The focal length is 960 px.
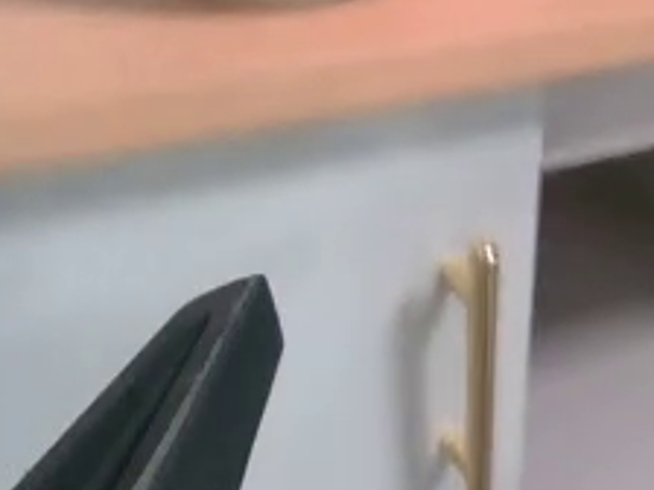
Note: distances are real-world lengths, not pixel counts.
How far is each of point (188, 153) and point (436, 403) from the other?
0.156m

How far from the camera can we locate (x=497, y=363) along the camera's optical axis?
0.394 meters

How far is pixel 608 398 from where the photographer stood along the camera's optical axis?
693 millimetres

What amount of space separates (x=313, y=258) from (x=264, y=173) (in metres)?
0.038

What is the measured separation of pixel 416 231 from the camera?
13.51 inches

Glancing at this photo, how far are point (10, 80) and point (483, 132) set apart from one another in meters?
0.144

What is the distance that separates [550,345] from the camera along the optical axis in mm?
752

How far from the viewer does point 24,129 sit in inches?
10.53

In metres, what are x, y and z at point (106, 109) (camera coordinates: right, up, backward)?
(-0.055, 0.034, -0.272)

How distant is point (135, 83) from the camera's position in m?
0.278

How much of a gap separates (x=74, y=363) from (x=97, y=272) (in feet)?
0.106

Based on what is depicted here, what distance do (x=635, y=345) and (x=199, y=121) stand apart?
55.1 centimetres

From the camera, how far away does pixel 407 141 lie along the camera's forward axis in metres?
0.323

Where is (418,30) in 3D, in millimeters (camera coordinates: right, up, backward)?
(30, 68, -311)

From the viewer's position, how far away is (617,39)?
32.2 cm

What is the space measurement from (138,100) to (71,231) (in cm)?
4.6

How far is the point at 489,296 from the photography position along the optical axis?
0.363m

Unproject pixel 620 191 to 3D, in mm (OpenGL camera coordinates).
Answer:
(297, 58, -943)
